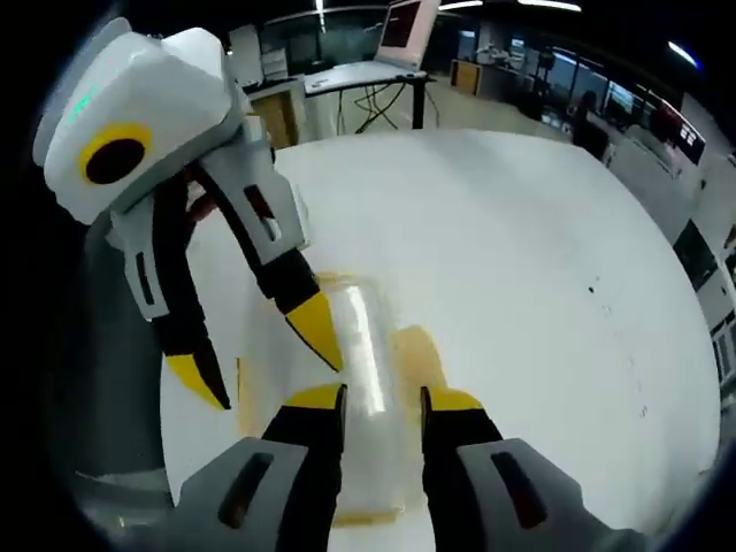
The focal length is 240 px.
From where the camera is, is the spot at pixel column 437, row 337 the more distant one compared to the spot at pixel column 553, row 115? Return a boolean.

false

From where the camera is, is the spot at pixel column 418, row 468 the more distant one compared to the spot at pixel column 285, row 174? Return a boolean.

false

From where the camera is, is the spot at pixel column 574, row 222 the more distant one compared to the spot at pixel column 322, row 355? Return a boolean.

true

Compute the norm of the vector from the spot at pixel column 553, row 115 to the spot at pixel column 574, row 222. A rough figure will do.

474 centimeters

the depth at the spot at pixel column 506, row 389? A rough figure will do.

19 centimeters

